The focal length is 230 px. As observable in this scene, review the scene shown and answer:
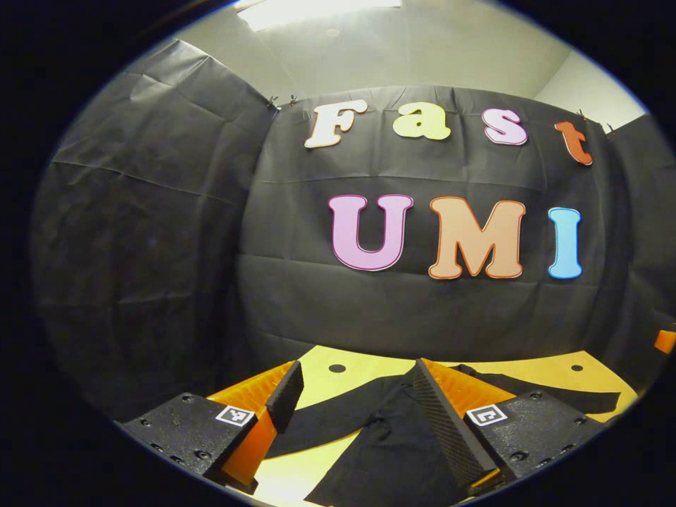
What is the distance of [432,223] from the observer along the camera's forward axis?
2.199 feet

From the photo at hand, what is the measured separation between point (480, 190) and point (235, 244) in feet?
3.212

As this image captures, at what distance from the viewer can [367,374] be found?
1.827 ft

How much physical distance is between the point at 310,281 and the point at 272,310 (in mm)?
223

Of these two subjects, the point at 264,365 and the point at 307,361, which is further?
the point at 264,365

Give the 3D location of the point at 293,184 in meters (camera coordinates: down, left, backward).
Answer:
(-0.329, 0.190, -0.885)

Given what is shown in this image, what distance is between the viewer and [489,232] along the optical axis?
594 millimetres

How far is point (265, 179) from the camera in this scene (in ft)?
3.071

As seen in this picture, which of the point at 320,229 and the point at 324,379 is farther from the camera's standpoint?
the point at 320,229

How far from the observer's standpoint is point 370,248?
751mm

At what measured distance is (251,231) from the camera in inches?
35.82

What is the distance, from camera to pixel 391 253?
71.8 cm

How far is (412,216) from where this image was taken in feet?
2.286

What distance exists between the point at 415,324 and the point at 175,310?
79.7cm

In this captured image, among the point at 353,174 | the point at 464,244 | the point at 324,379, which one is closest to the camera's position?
the point at 324,379

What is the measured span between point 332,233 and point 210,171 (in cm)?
56.8

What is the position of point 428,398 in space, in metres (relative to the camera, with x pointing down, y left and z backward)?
(0.094, -0.048, -0.093)

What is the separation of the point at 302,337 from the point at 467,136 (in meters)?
1.094

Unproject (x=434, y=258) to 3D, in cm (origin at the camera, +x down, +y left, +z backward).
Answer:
(1.9, -30.5, -66.3)

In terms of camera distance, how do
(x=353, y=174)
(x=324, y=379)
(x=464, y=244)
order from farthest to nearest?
1. (x=353, y=174)
2. (x=464, y=244)
3. (x=324, y=379)

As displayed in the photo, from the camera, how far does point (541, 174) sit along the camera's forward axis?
503 millimetres

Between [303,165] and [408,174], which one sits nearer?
[408,174]

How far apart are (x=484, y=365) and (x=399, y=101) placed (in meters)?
1.212
